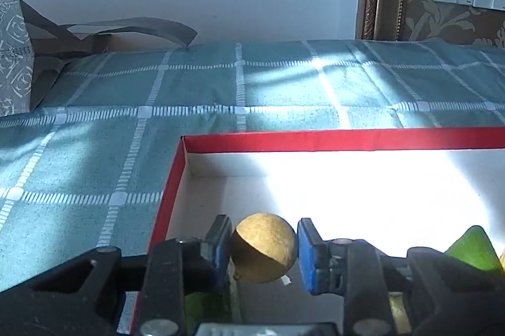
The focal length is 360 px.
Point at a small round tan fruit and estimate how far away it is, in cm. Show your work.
Pixel: (263, 247)
Opposite edges: (263, 212), (263, 283)
Size in the image = 283 - 212 = 71 px
Real size: about 2.8 cm
Depth = focal length * real size / size in the image = 360 * 2.8 / 71 = 14.2 cm
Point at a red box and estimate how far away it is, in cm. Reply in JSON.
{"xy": [374, 136], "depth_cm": 24.6}
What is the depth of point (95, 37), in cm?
47.5
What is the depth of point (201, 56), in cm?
43.0
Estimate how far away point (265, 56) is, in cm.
42.7
